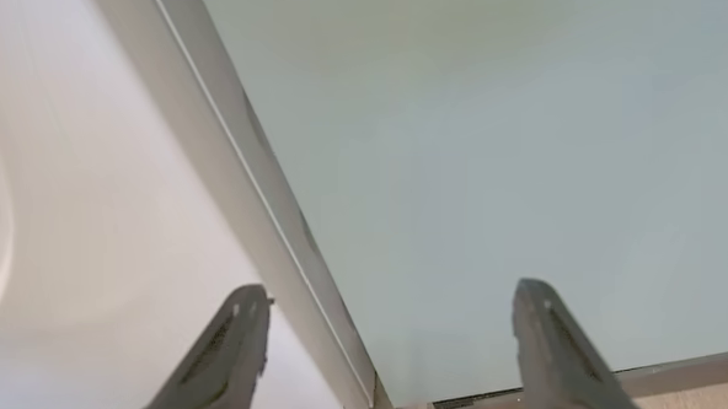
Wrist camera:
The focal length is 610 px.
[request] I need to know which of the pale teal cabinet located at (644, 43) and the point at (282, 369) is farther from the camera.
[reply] The point at (282, 369).
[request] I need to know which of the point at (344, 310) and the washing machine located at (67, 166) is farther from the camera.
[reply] The point at (344, 310).
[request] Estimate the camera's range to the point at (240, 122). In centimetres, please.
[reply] 29.7 cm.
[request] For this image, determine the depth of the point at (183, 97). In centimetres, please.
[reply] 27.9 cm.
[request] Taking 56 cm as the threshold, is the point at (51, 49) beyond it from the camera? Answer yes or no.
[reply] No.
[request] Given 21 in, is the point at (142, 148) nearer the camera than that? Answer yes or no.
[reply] Yes.
